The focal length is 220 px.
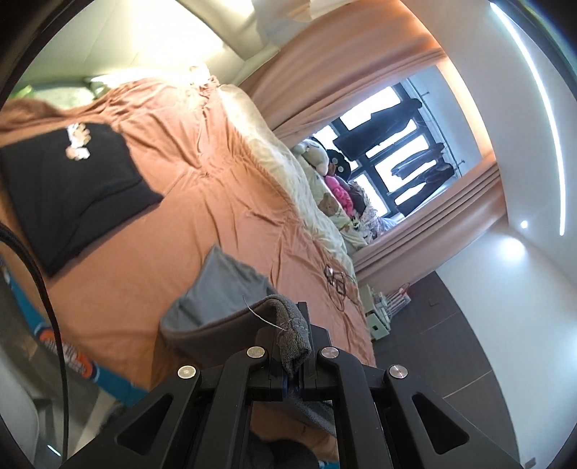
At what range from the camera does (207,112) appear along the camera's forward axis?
2.565ft

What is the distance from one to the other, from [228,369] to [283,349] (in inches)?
0.90

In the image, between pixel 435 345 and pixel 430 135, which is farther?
pixel 430 135

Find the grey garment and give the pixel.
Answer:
(231,289)

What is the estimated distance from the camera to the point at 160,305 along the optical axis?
0.338 meters

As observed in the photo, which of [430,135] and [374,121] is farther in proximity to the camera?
[430,135]

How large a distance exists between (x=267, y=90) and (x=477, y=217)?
2179 mm

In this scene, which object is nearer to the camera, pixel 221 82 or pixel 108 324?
pixel 108 324

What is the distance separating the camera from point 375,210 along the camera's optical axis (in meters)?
2.112

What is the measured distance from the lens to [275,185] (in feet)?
3.633

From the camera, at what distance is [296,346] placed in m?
0.079

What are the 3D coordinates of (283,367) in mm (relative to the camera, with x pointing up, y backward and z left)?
(-44, -74, 2)

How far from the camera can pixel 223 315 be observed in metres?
0.448

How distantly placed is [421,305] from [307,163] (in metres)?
1.717

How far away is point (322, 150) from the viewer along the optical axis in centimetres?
172.5

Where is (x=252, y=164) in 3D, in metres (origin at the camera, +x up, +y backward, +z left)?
(0.428, -1.049, 0.187)

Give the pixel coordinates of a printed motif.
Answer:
(79, 139)

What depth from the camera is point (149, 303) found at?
31.8 cm

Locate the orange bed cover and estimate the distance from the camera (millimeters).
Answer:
(224, 202), 745 millimeters

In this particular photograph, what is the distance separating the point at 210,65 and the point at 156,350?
4.316 feet
